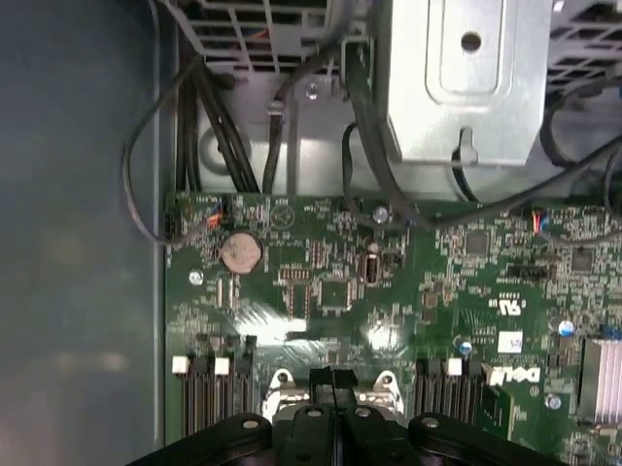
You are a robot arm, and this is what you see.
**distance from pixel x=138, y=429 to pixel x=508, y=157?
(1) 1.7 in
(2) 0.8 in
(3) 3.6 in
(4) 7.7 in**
4

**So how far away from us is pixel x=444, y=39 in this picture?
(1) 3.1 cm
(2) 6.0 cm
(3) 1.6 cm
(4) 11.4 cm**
4

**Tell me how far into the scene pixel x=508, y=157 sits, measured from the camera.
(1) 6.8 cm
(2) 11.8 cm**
2

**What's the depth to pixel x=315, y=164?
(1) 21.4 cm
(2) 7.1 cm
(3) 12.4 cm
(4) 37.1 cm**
1

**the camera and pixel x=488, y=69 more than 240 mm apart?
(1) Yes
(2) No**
2

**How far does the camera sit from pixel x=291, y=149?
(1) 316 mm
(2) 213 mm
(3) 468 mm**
2

